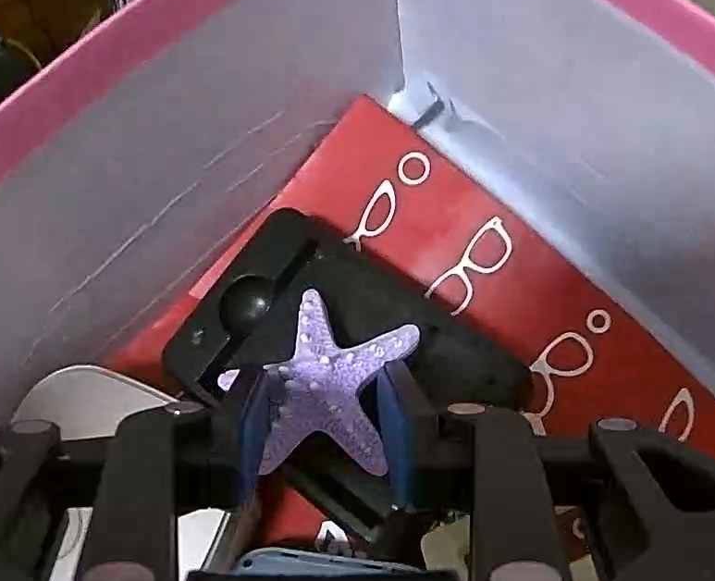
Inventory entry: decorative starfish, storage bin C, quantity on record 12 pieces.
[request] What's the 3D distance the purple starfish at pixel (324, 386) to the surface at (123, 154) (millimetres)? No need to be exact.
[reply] Roughly 75 mm.
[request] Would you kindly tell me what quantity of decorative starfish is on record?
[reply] The quantity on record is 12 pieces.
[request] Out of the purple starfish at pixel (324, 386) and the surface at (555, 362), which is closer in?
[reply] The purple starfish at pixel (324, 386) is nearer.
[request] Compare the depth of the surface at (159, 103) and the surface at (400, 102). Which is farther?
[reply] The surface at (400, 102) is deeper.
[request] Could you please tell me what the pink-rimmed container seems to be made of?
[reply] Cardboard, it seems.
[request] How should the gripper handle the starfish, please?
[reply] Grip it gently, please, to protect its arms.
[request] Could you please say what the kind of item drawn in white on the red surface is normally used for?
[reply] Glasses are normally worn to help people see more clearly.
